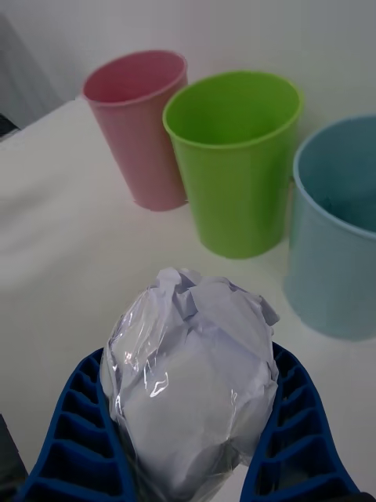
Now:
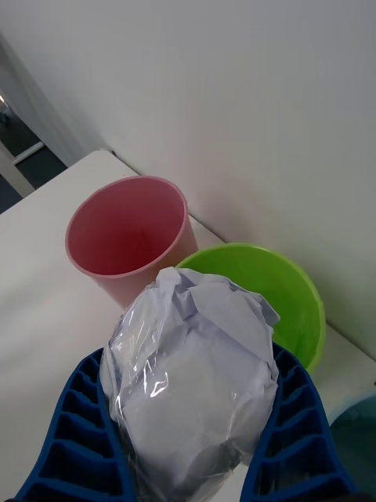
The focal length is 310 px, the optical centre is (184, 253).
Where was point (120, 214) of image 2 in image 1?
[122, 93]
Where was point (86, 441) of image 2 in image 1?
on the gripper
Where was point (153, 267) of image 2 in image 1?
[161, 94]
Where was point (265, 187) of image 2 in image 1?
[248, 52]
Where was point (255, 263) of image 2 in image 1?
[245, 92]
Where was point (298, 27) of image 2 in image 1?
out of view
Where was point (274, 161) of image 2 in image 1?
[256, 14]
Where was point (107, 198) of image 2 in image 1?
[113, 71]
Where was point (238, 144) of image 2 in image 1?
[225, 13]
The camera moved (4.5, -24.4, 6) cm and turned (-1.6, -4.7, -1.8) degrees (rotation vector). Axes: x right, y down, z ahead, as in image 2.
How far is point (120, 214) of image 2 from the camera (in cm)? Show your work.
In image 1: (122, 93)
Lens distortion: small
Without the rotation = (122, 93) rotated by (1.6, 4.7, 1.8) degrees = (153, 82)
Parallax in y = 82 − 214 = -132 px
Pixels from centre = 82 − 253 = -171 px
Depth = (focal length × move down − pixels from centre × move ahead) / parallax = (310 × (-24.4) − (-171) × 6) / (-132) = (-7564 − (-1026)) / (-132) = -6538 / (-132) = 49.5 cm
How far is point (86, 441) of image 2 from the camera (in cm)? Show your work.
In image 1: it moves with the camera, so can't triangulate
Depth by eye ≈ 9.1 cm
